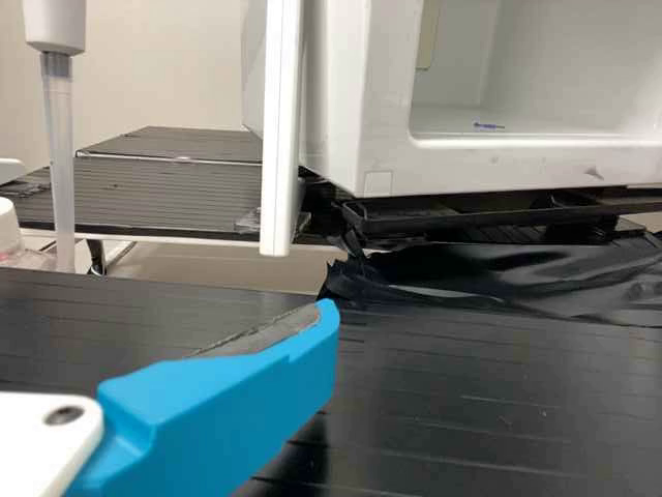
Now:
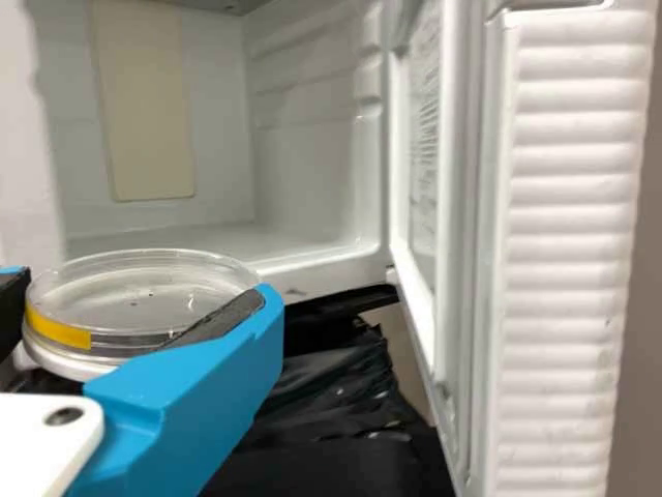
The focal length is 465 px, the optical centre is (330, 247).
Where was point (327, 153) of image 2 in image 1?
[616, 29]
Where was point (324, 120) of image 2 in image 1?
out of view
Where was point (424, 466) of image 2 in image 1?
out of view
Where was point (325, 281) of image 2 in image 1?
[615, 168]
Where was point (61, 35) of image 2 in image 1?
out of view
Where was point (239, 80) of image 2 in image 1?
out of view
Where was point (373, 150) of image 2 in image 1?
out of view
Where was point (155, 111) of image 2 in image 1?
out of view
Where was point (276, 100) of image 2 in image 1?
out of view
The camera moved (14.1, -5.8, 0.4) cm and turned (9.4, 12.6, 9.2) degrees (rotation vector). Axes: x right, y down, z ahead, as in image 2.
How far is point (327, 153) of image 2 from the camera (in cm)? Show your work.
In image 1: (616, 29)
Lens distortion: small
Corrected for the turn = (616, 29) rotated by (-9.4, -12.6, -9.2) degrees = (452, 103)
Parallax in x = 452 − 327 = 125 px
Pixels from centre = 452 − 330 = 122 px
Depth = (focal length × move right − pixels from centre × move ahead) / parallax = (465 × 14.1 − 122 × 0.4) / 125 = (6556.5 − 48.8) / 125 = 6507.7 / 125 = 52.1 cm
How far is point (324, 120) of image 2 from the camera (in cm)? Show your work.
In image 1: out of view, so can't triangulate
Estimated depth ≈ 52.5 cm
